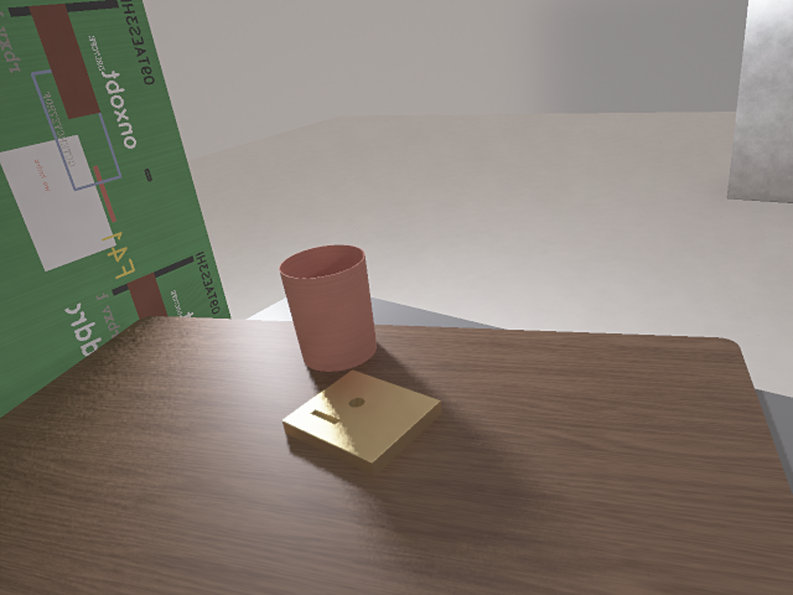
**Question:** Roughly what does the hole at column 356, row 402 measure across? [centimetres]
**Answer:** 1.4cm

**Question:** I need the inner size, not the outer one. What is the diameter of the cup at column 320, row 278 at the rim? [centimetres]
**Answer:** 8.1cm

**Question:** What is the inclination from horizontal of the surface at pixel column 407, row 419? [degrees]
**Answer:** 1 degree

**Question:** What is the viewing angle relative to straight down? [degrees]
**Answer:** 65 degrees

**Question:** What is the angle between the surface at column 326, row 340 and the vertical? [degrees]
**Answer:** 2 degrees

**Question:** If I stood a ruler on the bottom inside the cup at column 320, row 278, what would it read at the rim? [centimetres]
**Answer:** 9.8cm

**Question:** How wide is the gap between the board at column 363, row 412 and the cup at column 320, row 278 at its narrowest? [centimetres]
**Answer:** 2.4cm

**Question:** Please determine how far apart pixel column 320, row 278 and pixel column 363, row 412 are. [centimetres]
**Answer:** 12.7cm

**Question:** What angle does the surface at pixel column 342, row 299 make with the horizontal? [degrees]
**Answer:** 88 degrees

